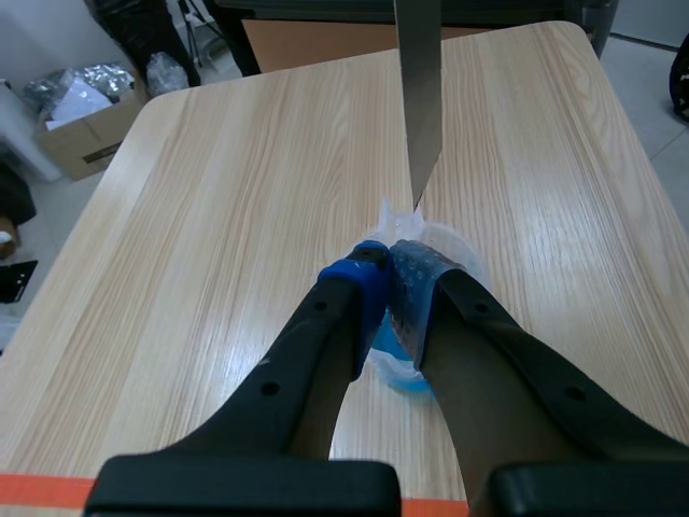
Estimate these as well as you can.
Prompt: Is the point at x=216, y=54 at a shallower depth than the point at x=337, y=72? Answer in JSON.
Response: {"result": false}

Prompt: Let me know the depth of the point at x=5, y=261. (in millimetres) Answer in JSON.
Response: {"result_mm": 1694}

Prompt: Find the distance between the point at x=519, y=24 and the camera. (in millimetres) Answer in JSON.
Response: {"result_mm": 568}

